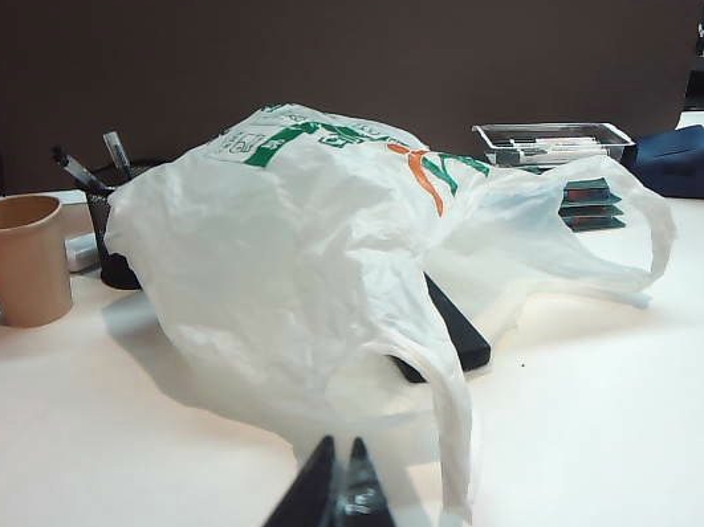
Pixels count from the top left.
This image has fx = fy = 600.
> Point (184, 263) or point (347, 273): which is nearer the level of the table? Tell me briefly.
The one that's lower is point (184, 263).
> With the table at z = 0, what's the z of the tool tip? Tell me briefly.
The tool tip's height over the table is 216 mm.
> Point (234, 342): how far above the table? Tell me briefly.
Point (234, 342) is 54 mm above the table.
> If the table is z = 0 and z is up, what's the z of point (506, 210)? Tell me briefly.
Point (506, 210) is 48 mm above the table.
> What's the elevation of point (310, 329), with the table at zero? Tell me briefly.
Measured up from the table, point (310, 329) is at 78 mm.
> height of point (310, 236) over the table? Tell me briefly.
Point (310, 236) is 125 mm above the table.
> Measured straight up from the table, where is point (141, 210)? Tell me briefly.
Point (141, 210) is 120 mm above the table.
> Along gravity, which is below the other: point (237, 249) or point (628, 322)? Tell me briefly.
The one that's lower is point (628, 322).
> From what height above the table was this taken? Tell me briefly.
The lens's height over the table is 290 mm.
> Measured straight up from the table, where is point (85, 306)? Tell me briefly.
Relative to the table, the height of point (85, 306) is 0 mm.
